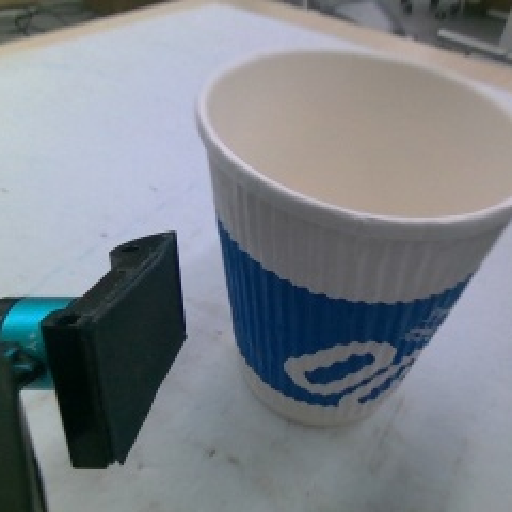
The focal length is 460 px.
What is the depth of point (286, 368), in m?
0.12
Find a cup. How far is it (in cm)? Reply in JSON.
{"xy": [376, 165], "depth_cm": 14.2}
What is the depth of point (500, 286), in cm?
20.0
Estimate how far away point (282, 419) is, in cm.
14.6
